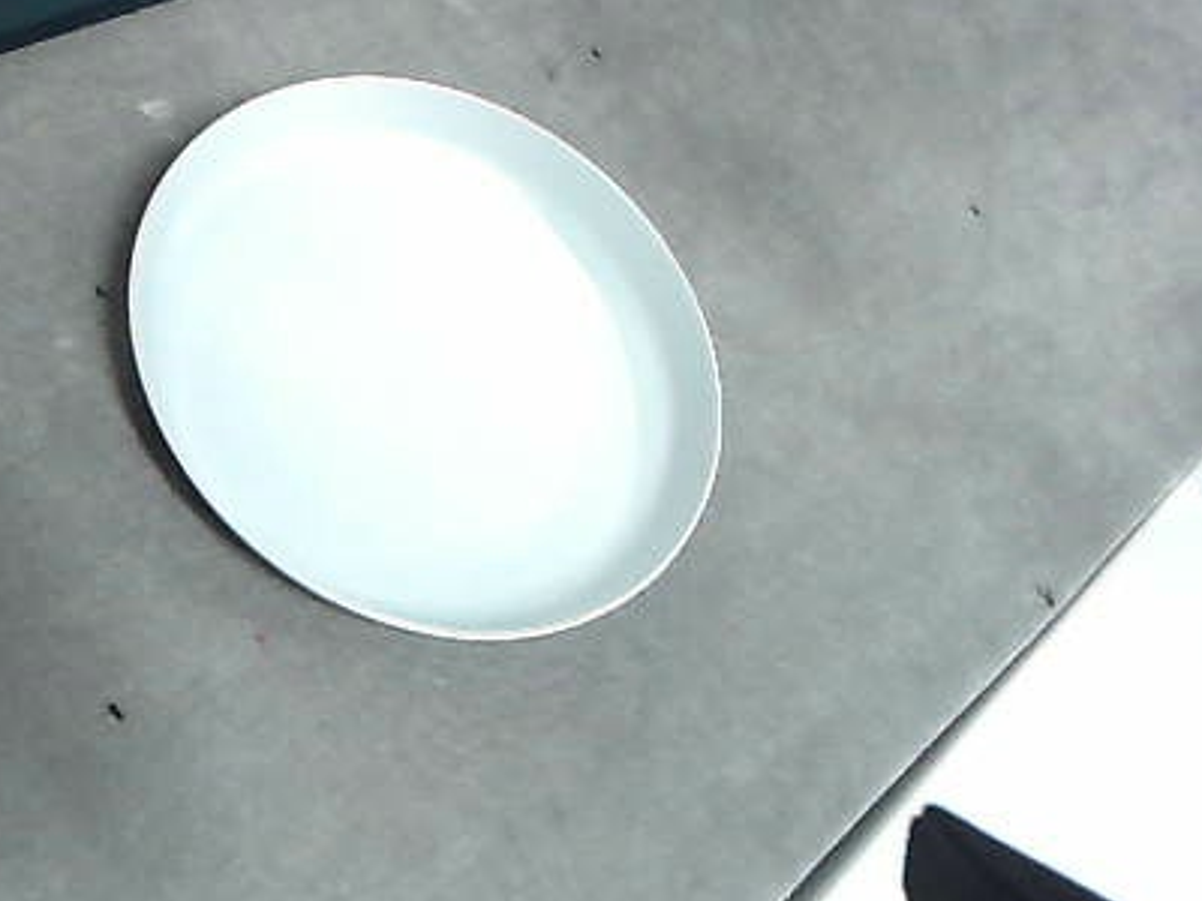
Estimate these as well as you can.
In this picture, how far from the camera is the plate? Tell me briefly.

The camera is separated from the plate by 417mm.

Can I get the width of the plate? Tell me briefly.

Edge to edge, the plate spans 189mm.

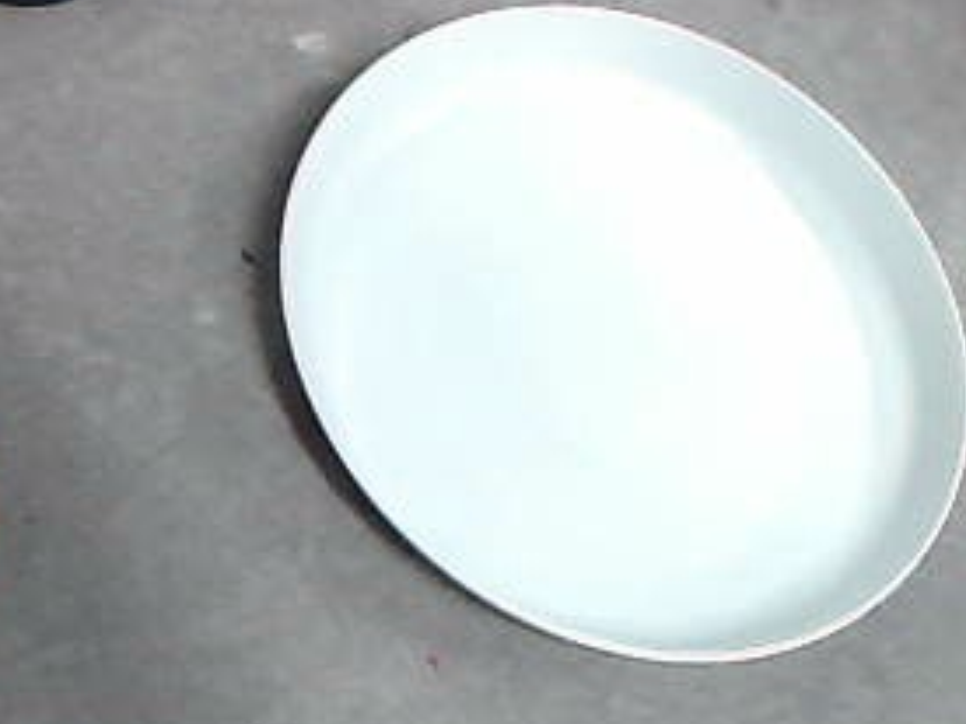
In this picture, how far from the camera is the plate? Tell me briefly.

The camera is separated from the plate by 417mm.

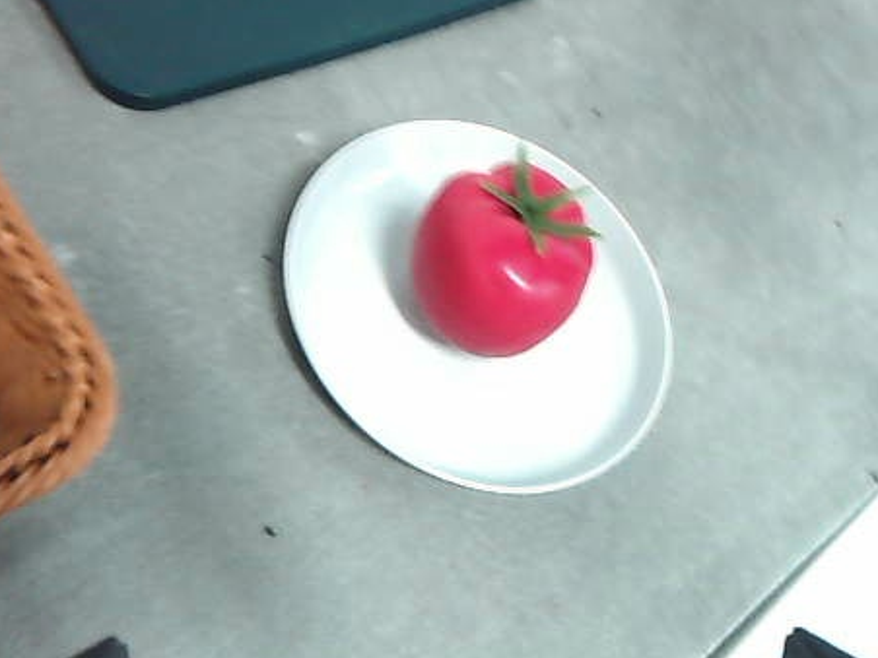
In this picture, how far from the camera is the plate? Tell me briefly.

The camera is separated from the plate by 405mm.

